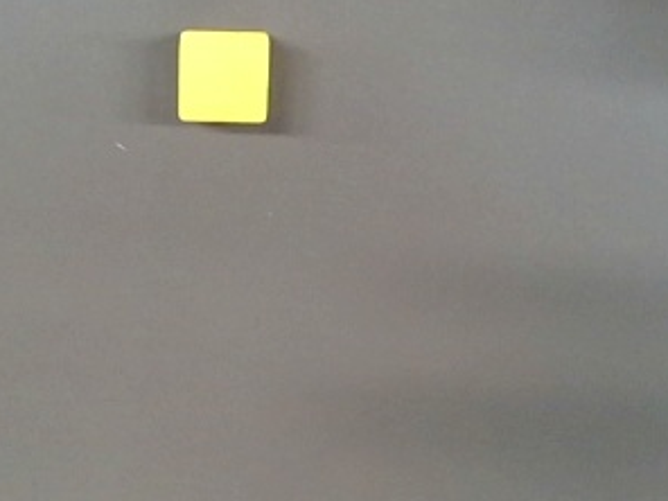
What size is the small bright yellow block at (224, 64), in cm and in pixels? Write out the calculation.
Physical size ≈ 5.0 cm
Edge pixels: (224, 32), (224, 122)
Size in pixels = 122 − 32 = 90 px
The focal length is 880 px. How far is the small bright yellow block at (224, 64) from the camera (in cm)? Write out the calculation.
Depth = focal length × physical size ÷ size in pixels = 880 × 5.0 ÷ 90 = 48.9 cm
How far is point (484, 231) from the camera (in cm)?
55.5
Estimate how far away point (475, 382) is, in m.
0.58
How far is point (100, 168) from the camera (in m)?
0.55
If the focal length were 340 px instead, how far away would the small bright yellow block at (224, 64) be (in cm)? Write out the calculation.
Depth = focal length × physical size ÷ size in pixels = 340 × 5.0 ÷ 90 = 18.9 cm
